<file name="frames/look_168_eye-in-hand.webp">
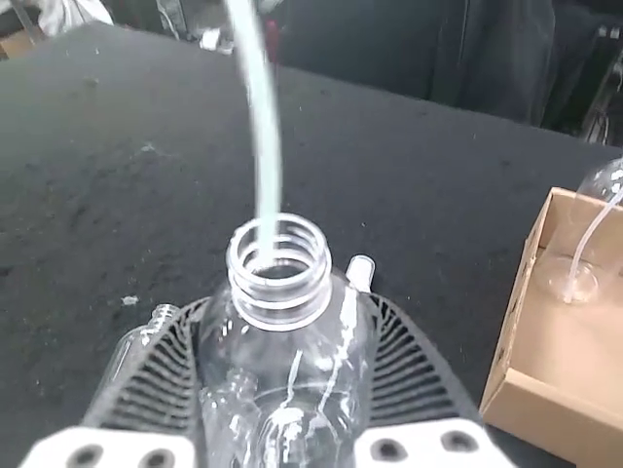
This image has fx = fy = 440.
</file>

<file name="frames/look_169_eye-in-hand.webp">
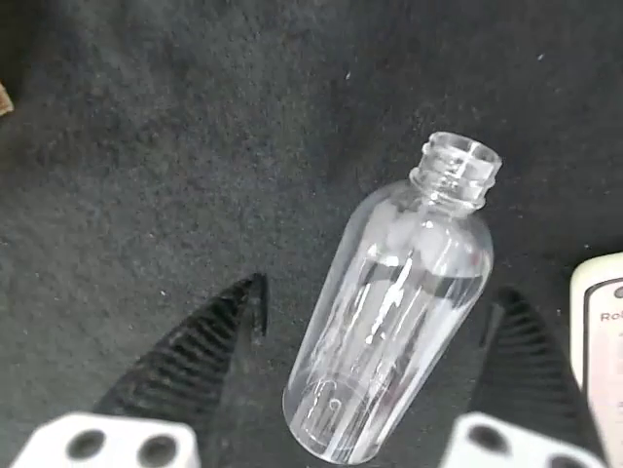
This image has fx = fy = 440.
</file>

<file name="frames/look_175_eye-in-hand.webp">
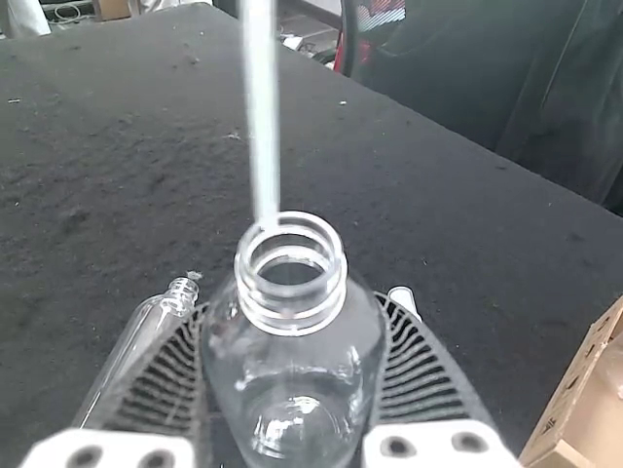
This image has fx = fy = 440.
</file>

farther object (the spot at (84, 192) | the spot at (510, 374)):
the spot at (84, 192)
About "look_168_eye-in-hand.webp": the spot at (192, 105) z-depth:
0.440 m
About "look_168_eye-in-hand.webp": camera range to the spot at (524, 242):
0.312 m
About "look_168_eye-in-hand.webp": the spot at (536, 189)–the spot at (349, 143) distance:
0.154 m
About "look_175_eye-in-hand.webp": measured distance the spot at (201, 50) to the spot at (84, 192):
0.299 m
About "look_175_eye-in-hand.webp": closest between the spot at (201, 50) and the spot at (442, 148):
the spot at (442, 148)
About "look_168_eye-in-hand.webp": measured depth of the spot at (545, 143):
0.376 m
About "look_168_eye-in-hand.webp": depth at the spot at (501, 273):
0.296 m
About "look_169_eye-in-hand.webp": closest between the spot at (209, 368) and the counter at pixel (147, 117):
the spot at (209, 368)
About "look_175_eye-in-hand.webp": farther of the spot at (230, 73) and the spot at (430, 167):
the spot at (230, 73)
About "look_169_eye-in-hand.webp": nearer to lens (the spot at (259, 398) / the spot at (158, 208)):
the spot at (158, 208)
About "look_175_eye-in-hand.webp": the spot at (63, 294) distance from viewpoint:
0.303 m
